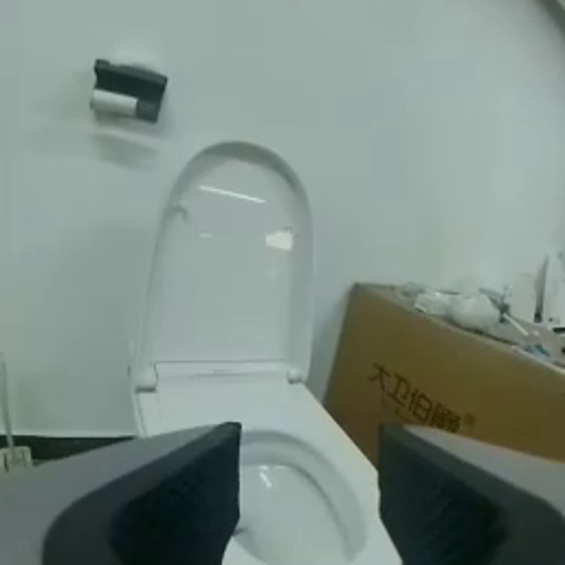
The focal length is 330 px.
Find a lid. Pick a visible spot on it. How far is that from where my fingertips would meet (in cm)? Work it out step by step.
Where the fingertips would meet: at (327, 421), depth ≈ 11.0 cm
Lid: at (229, 271), depth ≈ 71.2 cm
Ahead = object depth - fingertip depth = 71.2 - 11.0 = 60.2 cm
Right of the fingertips ≈ -17.1 cm
Down from the fingertips ≈ -4.8 cm
Total distance = sqrt(ahead^2 + right^2 + down^2) = sqrt(60.2^2 + (-17.1)^2 + (-4.8)^2) = 62.8 cm
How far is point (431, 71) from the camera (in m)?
1.150
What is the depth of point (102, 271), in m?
0.778
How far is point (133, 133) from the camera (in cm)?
74.3
